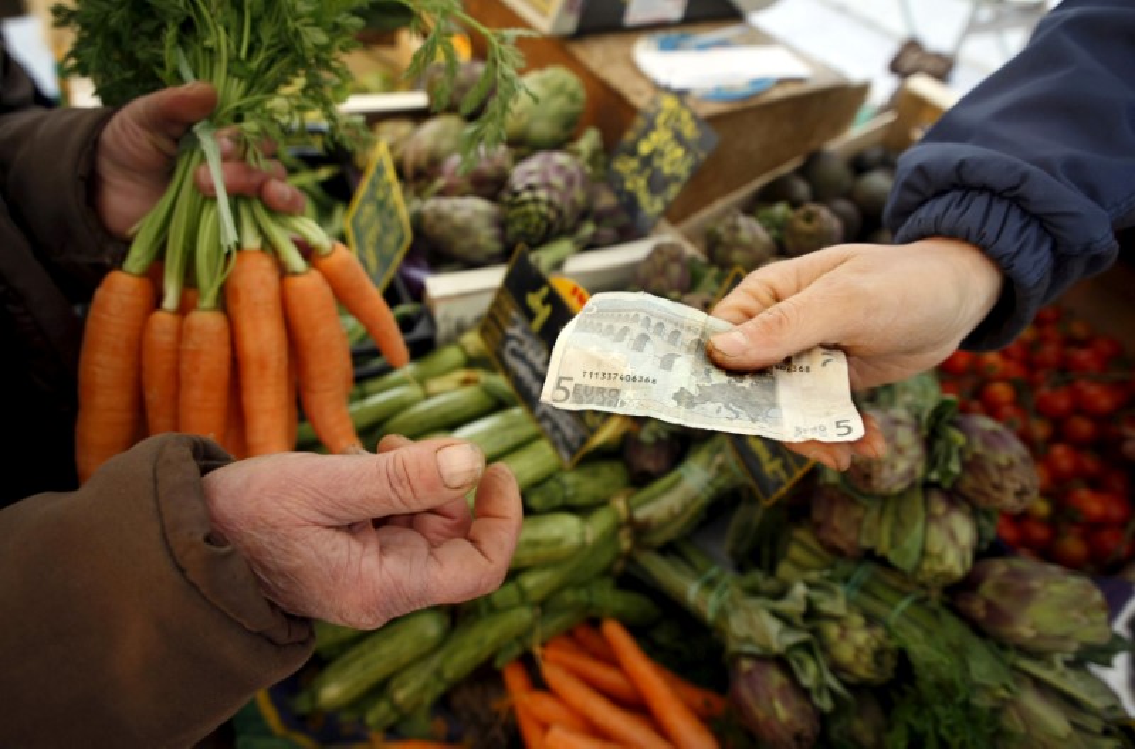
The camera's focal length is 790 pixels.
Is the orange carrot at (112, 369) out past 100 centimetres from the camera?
No

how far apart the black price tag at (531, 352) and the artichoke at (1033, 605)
Approx. 34.1 centimetres

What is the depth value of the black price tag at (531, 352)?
Approx. 51.1 centimetres

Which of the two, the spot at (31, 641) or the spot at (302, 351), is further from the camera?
The spot at (302, 351)

